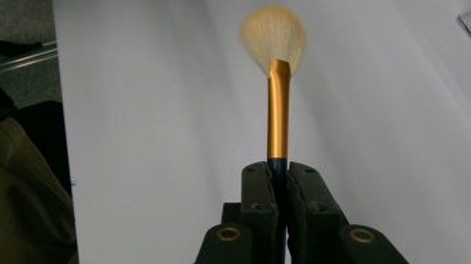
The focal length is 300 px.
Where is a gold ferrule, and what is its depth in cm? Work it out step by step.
Position in the image: (278, 77)
Endpoints: (277, 158), (279, 61)
Size in pixels = √((279 - 277)² + (158 - 61)²) = 97 px
Real size ≈ 2.9 cm
Depth = focal length · real size / size in pixels = 300 · 2.9 / 97 = 9.0 cm
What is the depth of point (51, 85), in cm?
103.6
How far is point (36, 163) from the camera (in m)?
0.298
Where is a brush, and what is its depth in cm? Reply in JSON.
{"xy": [273, 32], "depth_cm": 8.6}
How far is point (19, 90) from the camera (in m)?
1.042
